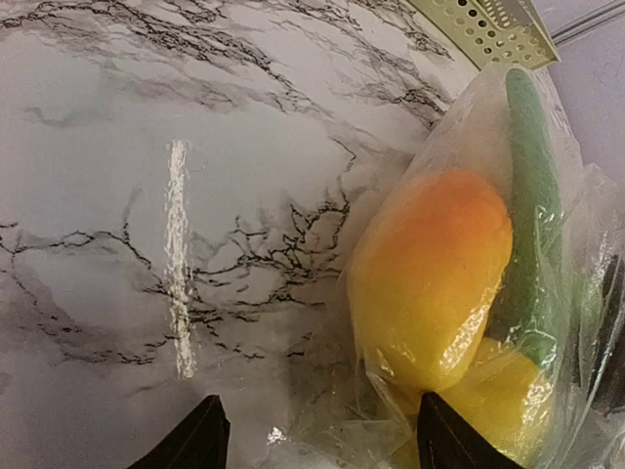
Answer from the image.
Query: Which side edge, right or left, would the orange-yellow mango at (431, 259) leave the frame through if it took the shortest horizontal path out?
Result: right
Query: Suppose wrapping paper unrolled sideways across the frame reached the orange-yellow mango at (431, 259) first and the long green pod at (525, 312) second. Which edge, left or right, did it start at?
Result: left
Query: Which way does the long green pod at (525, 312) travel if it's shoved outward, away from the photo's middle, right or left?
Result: right
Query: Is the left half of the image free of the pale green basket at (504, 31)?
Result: yes
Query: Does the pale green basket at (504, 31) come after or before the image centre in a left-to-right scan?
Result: after
